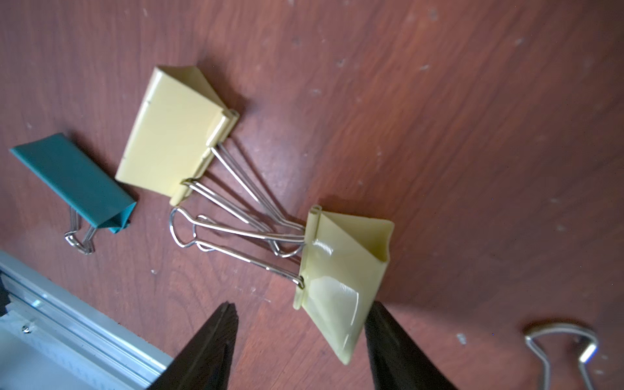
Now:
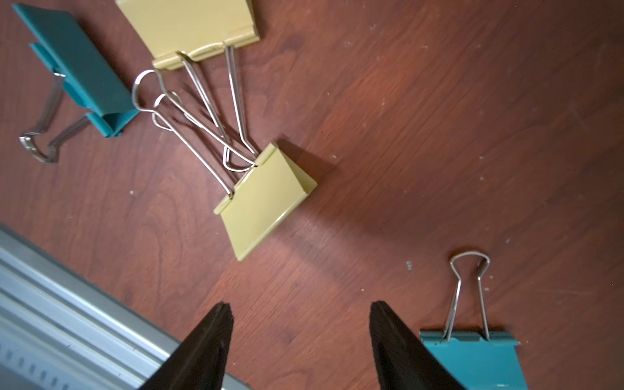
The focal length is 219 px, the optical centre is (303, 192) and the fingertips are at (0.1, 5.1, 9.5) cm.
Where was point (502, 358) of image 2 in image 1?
out of view
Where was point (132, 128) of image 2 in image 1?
[136, 218]
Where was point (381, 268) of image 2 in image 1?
[422, 341]
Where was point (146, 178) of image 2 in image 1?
[159, 259]
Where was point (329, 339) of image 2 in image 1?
out of view
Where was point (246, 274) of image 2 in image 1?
[269, 341]
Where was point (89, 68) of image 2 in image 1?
[87, 190]
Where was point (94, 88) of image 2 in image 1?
[92, 207]
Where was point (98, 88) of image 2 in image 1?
[96, 206]
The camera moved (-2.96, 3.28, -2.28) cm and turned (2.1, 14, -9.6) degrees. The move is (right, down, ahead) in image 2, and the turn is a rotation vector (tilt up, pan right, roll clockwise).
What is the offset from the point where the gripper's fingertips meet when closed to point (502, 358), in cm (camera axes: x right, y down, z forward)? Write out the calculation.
Match in image 1: out of view, so can't triangulate
Depth by eye ≈ 13.0 cm
Right of the camera ≈ 11.9 cm
Down from the camera ≈ 9.2 cm
From the fingertips = (right, down, depth) - fingertips = (11.9, 9.2, 13.0) - (0.1, 5.1, 9.5) = (11.8, 4.1, 3.5) cm
If I closed now, would that point be between the fingertips? no
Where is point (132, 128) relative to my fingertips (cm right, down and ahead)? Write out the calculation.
Match in image 1: (136, 218)
Lens distortion: small
With the camera's turn undone = (136, 218) rotated by (-2.1, -14, 9.6) degrees = (25, 193)
Disparity in x = 25 - 132 = -107 px
Pixels from centre = 25 - 303 = -278 px
Depth = (focal length × move right - pixels from centre × move ahead) / disparity = (219 × (-2.96) - (-278) × (-2.28)) / (-107) = (-648.24 - 633.84) / (-107) = -1282.08 / (-107) = 12.0 cm
Right of the camera ≈ -9.3 cm
Down from the camera ≈ -3.3 cm
From the fingertips = (right, down, depth) - fingertips = (-9.3, -3.3, 12.0) - (0.1, 5.1, 9.5) = (-9.4, -8.4, 2.5) cm
If I closed now, would that point be between the fingertips? no
